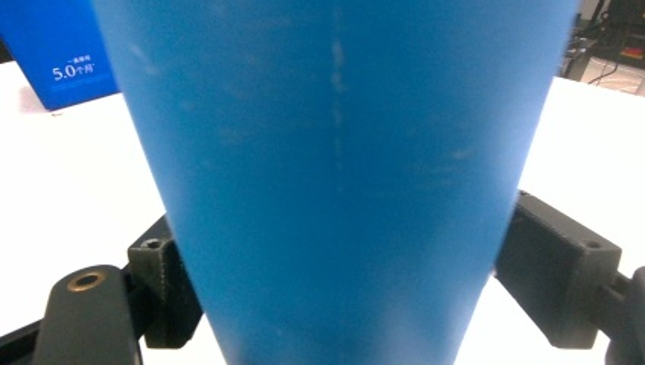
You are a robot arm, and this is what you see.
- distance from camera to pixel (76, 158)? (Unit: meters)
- Approximately 0.240 meters.
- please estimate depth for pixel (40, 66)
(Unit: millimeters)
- Maybe 285 millimeters.
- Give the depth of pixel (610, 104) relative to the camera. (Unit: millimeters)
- Its depth is about 274 millimeters.
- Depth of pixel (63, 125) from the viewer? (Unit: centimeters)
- It's 28.3 centimeters away.
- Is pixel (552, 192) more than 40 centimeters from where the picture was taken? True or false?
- false
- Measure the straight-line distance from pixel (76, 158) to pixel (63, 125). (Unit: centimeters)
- The distance is about 6.9 centimeters.
